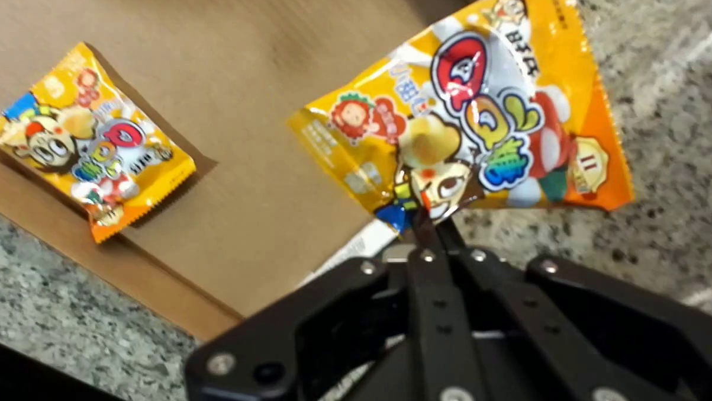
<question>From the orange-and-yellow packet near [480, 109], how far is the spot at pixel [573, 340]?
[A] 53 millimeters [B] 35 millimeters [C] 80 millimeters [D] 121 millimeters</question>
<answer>C</answer>
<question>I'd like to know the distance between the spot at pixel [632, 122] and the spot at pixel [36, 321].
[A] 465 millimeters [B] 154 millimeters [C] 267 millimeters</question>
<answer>A</answer>
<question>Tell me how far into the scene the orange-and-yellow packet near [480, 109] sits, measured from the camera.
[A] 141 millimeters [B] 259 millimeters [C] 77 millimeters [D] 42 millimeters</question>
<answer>A</answer>
